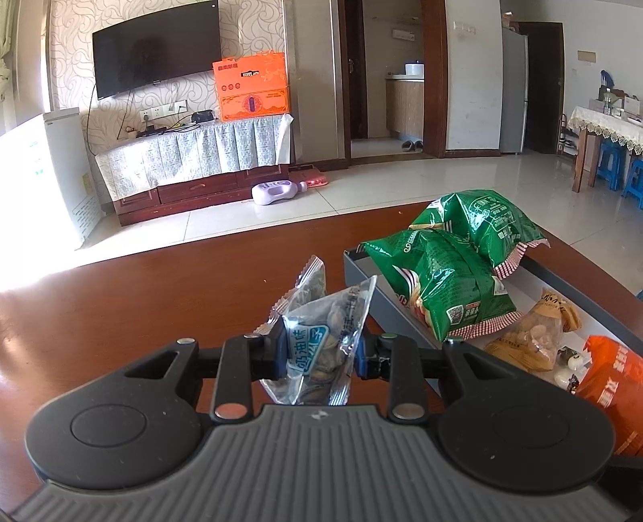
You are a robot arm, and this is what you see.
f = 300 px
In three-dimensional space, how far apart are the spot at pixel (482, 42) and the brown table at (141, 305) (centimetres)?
approx. 321.6cm
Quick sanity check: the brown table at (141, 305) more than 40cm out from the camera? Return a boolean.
false
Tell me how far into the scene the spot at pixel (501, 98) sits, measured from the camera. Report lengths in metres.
approx. 2.387m
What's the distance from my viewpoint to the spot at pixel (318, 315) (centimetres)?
approx. 12.6cm
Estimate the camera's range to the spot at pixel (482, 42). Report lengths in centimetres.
approx. 200.6cm
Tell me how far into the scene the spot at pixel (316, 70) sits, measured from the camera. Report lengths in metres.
approx. 1.871m
